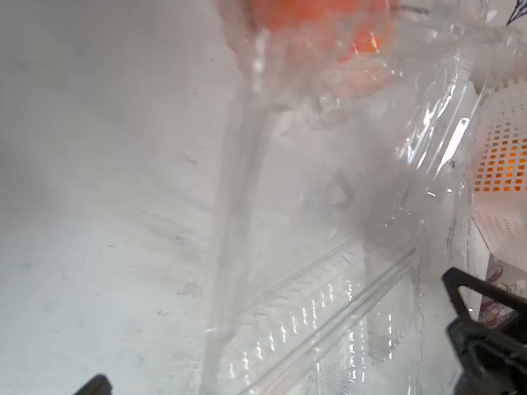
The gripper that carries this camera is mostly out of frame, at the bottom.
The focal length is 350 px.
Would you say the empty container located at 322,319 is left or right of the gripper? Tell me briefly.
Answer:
Right, judging by the image.
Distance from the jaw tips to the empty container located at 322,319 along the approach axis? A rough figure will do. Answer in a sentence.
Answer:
The empty container located at 322,319 is 15 cm ahead.
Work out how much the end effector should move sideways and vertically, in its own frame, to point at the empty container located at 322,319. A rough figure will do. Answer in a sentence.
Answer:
Shift 3 cm to the right and 13 cm down.
